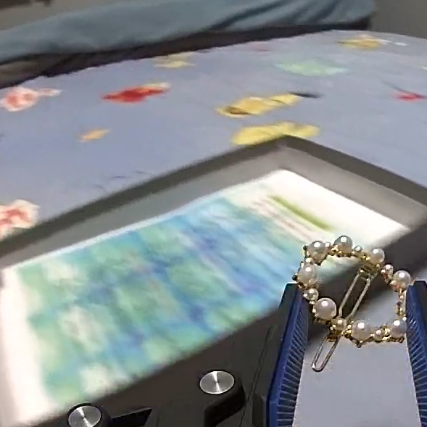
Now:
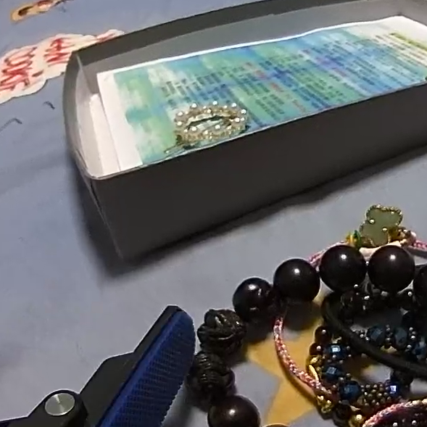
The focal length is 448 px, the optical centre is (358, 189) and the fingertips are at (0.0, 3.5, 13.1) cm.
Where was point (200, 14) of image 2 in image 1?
[92, 202]
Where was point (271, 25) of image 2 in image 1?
[157, 203]
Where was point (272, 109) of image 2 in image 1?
[148, 314]
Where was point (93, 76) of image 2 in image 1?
out of view
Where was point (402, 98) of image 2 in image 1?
[260, 320]
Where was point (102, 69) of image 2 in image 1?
[6, 264]
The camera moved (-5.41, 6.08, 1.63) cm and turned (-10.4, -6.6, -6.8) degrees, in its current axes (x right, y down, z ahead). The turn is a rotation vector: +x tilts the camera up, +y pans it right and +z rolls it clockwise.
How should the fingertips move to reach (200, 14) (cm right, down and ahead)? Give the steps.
Match in image 1: (92, 202)
Lens distortion: too large to triangulate
Depth by eye ~ 29.2 cm
Right of the camera ~ -11.4 cm
Down from the camera ~ -12.6 cm
Offset = (right, down, depth) - fingertips = (-11.4, -12.6, 29.2) - (0.0, 3.5, 13.1) = (-11.4, -16.1, 16.1) cm
Between the fingers? no
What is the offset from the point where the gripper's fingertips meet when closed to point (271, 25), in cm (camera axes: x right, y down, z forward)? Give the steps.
Match in image 1: (157, 203)
Lens distortion: too large to triangulate
Depth by eye ~ 32.7 cm
Right of the camera ~ -6.8 cm
Down from the camera ~ -12.8 cm
Offset = (right, down, depth) - fingertips = (-6.8, -12.8, 32.7) - (0.0, 3.5, 13.1) = (-6.8, -16.3, 19.6) cm
Between the fingers? no
